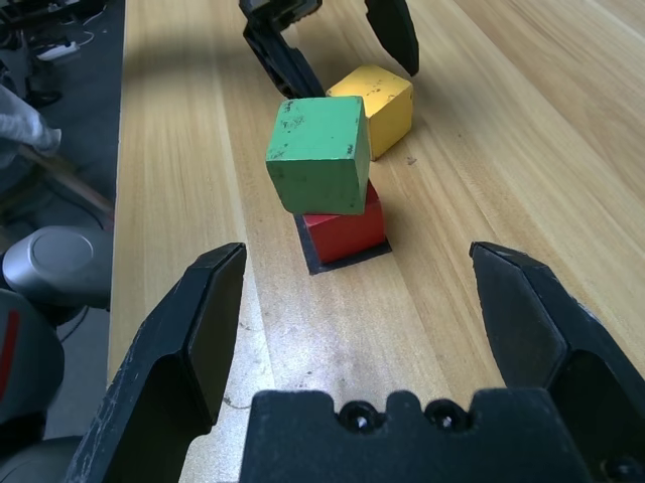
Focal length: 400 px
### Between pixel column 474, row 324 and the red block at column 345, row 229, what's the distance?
8.0 centimetres.

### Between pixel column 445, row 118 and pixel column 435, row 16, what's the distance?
13.1 centimetres.

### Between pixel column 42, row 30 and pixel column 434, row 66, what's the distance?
277.2 centimetres.

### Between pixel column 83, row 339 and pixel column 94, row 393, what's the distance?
18.4 centimetres.

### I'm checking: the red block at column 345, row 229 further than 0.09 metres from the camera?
Yes.

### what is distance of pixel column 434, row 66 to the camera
30.6 centimetres.

